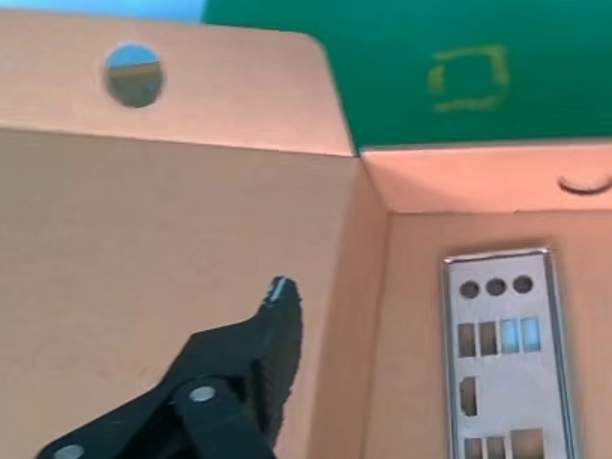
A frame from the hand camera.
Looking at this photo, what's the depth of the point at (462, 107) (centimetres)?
28.8 centimetres.

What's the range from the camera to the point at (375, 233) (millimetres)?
258 millimetres.

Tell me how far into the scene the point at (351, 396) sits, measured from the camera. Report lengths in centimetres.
23.3 centimetres.

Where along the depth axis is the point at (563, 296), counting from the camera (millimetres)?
237 millimetres.

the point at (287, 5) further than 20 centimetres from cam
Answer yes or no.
Yes.

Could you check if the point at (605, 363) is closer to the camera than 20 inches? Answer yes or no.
Yes.

